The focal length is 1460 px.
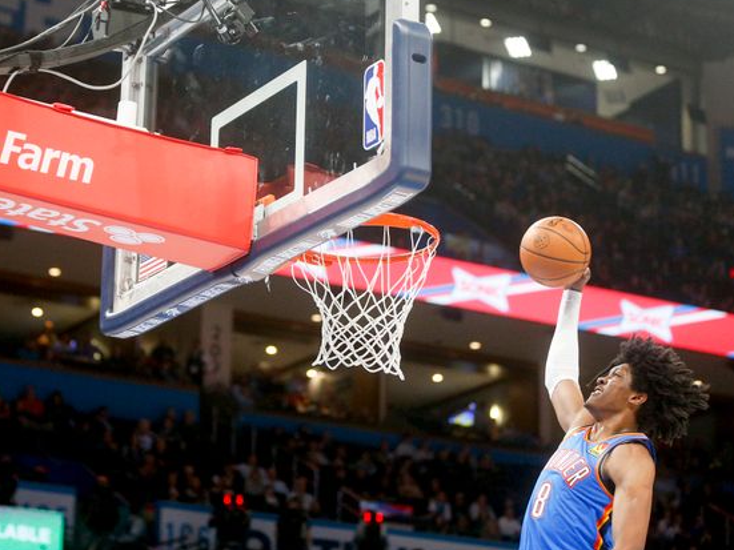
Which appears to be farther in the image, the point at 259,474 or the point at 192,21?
the point at 259,474

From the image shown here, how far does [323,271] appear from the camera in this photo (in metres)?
6.97

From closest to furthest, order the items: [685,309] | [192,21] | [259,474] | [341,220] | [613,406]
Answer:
[613,406] → [341,220] → [192,21] → [259,474] → [685,309]

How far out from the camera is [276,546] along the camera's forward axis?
1635 centimetres

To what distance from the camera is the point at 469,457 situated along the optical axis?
2119 cm

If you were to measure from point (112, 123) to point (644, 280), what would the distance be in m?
17.3

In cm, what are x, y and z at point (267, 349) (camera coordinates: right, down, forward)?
(-169, 126, 2468)

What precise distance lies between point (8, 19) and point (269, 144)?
55.1ft

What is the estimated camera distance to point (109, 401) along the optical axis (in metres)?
19.7

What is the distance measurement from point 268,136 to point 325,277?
42.1 inches

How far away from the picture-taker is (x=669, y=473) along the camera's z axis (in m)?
23.9

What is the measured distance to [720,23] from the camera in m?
31.0

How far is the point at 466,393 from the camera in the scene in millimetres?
26518

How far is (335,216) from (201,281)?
986 mm

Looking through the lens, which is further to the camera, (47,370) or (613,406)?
(47,370)

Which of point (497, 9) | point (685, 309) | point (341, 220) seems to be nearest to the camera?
point (341, 220)

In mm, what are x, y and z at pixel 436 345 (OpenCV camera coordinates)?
(1184, 1207, 24938)

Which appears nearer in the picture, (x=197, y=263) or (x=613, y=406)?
(x=613, y=406)

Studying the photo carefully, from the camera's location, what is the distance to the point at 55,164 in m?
5.62

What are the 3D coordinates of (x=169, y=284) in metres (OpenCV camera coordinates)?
(-0.88, 0.04, 6.50)

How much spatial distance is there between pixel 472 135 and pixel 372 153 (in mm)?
20454

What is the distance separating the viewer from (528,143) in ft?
87.8

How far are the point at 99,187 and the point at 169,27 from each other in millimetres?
1279
